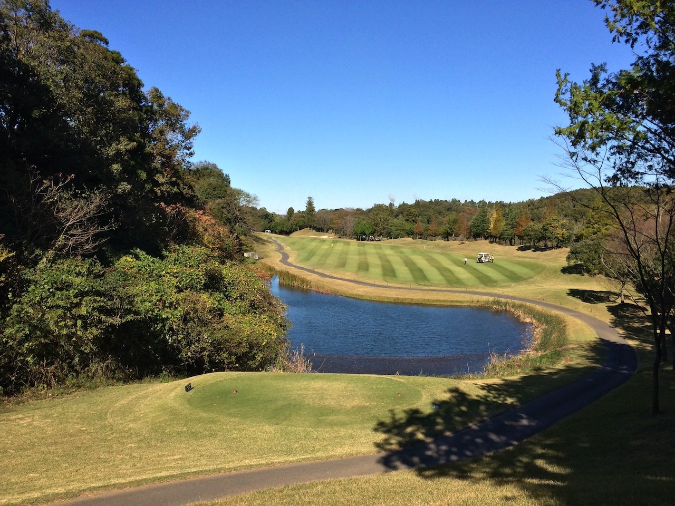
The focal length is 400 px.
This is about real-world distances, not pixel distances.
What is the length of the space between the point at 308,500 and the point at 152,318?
12205mm

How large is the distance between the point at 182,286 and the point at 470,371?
16594 mm

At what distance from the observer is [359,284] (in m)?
53.0

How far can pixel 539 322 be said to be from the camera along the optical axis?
34.1 meters

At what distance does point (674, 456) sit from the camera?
8.17 meters

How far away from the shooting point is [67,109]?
20.0 m

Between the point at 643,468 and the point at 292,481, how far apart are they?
6.99 meters

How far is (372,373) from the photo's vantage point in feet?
74.5

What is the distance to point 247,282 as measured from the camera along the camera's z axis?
2270 cm

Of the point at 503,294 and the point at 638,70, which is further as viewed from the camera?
the point at 503,294

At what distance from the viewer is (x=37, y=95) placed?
18062 mm

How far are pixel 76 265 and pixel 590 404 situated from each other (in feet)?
63.6

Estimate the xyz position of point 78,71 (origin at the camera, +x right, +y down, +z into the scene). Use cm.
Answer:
(-1288, -905, 2003)

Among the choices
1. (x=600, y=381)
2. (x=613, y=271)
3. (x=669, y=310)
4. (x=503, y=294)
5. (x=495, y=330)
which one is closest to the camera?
(x=669, y=310)

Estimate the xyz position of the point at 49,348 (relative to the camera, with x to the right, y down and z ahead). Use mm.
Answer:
(-10700, 3560, 14961)

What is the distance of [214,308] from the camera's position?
19.4 metres

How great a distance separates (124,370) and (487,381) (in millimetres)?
15569

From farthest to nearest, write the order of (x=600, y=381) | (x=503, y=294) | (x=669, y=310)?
(x=503, y=294) > (x=600, y=381) > (x=669, y=310)

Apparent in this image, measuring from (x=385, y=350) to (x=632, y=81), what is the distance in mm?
22241

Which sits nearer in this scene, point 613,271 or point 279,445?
point 279,445

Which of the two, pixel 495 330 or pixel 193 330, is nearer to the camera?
pixel 193 330

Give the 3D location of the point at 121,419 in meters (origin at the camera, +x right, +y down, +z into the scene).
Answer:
(-6.32, 4.86, 11.74)

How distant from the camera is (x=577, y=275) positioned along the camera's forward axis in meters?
50.3
